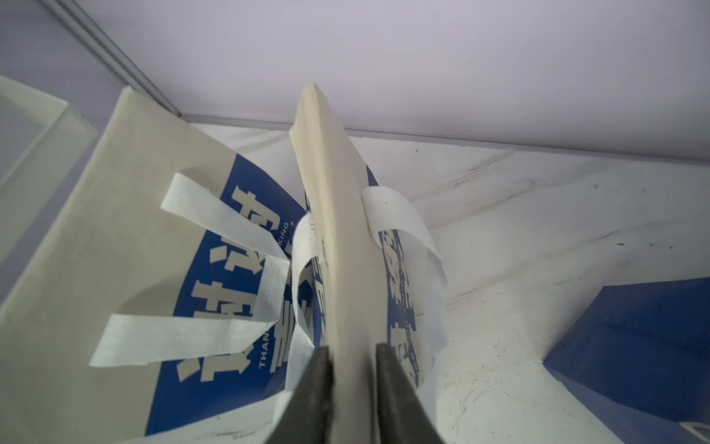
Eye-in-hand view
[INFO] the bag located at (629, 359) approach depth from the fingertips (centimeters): 6
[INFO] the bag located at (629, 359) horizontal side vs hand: right
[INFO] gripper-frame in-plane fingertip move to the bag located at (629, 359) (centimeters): right by 21 / down by 9
